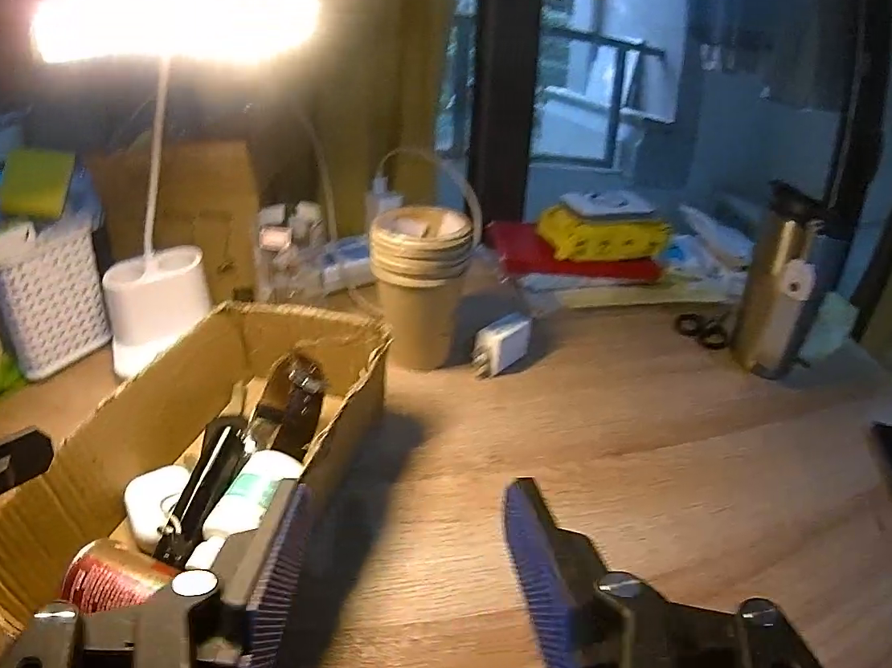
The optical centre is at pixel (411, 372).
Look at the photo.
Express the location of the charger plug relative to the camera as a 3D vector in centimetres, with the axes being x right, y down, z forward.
[7.2, -1.2, 37.2]

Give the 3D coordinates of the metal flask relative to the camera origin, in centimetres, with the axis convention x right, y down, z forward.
[31.0, -5.5, 32.9]

